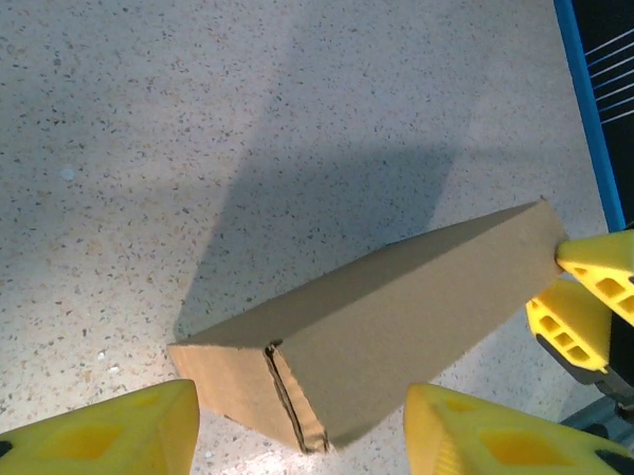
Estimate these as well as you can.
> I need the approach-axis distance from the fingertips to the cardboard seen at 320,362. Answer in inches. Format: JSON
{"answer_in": 1.6}
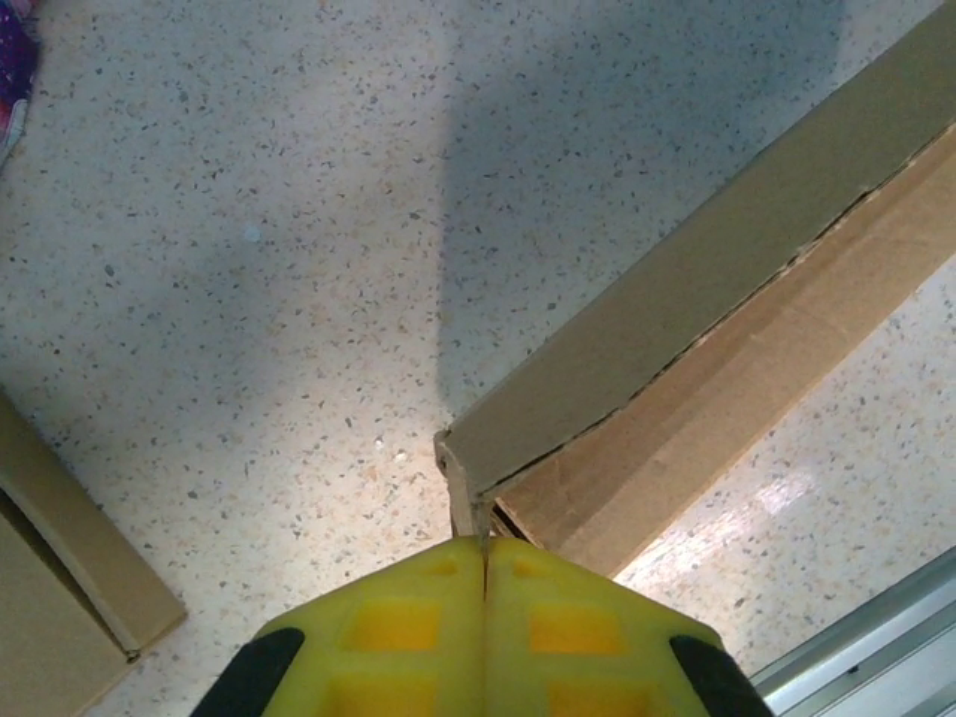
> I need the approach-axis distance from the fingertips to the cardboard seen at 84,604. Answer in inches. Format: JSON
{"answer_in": 2.9}
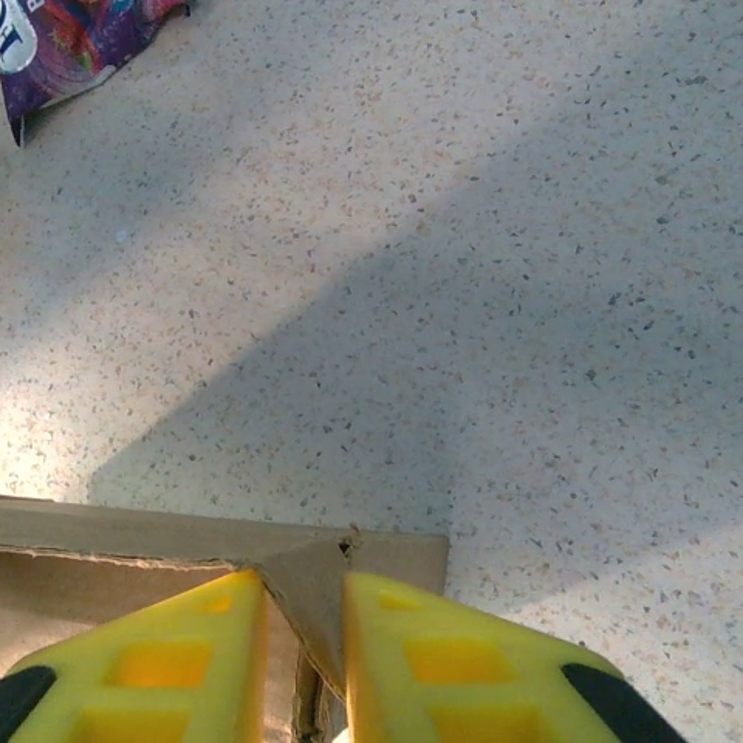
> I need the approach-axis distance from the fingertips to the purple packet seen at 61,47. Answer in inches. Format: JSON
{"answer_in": 13.6}
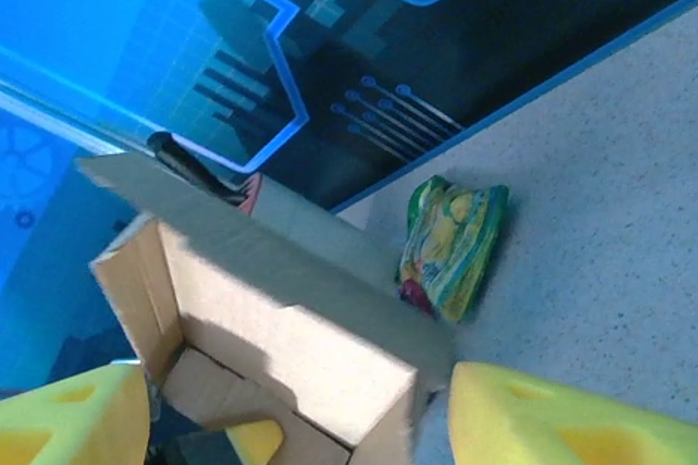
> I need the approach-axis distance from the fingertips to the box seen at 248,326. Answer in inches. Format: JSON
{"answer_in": 8.3}
